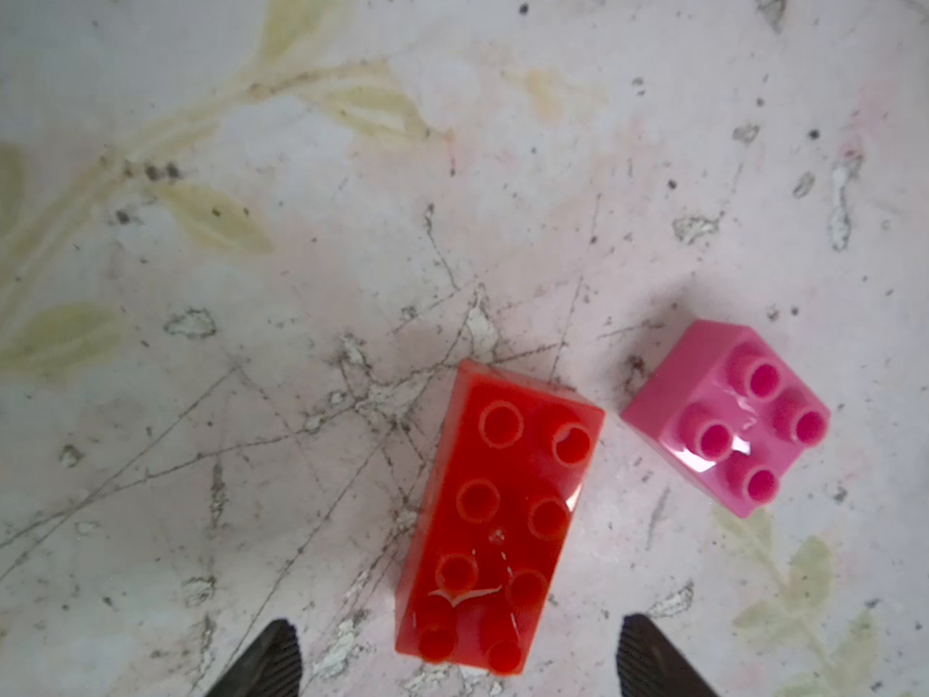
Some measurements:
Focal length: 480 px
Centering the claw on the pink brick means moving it 6.0 centimetres to the right and 3.2 centimetres up.
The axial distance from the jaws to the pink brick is 3.1 centimetres.
